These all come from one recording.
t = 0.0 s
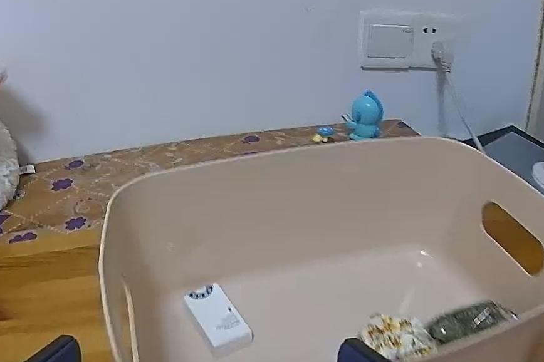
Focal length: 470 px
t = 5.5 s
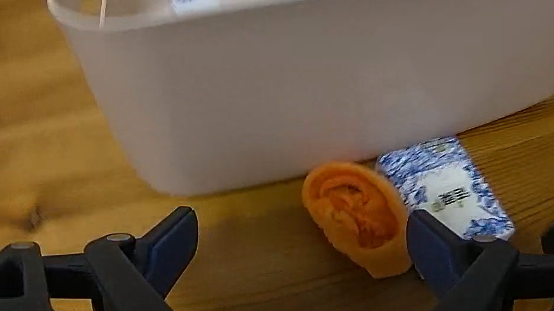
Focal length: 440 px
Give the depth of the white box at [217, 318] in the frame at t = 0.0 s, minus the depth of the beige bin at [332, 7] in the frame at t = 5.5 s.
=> 21.5 centimeters
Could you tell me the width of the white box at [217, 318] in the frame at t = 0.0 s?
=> 3.3 centimeters
